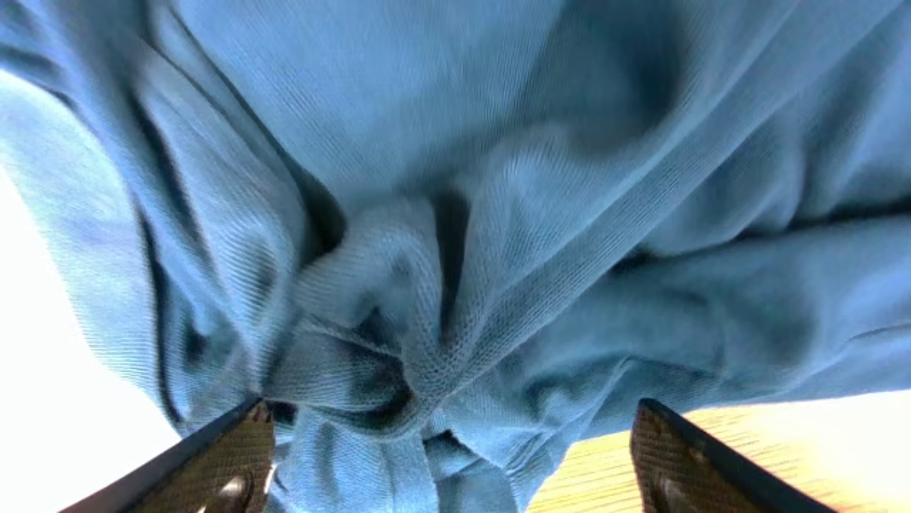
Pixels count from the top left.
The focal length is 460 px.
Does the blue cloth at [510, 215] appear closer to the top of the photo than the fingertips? Yes.
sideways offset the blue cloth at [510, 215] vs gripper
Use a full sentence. Laterally, the blue cloth at [510, 215] lies away from the gripper tips by 0.013 metres right.
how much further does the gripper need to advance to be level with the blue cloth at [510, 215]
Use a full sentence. To be level with the blue cloth at [510, 215], the gripper must still advance 0.028 metres.
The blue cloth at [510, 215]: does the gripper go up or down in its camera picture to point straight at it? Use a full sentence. Pointing the TCP at the blue cloth at [510, 215] means moving it in the image up.
